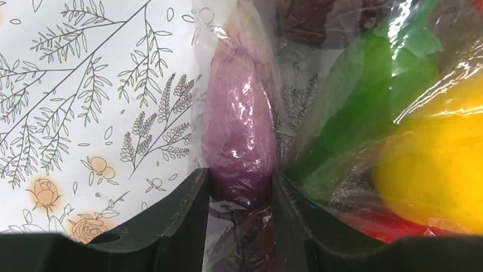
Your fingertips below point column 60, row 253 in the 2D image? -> no
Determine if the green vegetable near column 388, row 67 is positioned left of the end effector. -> no
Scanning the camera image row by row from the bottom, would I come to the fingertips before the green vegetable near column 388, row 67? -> yes
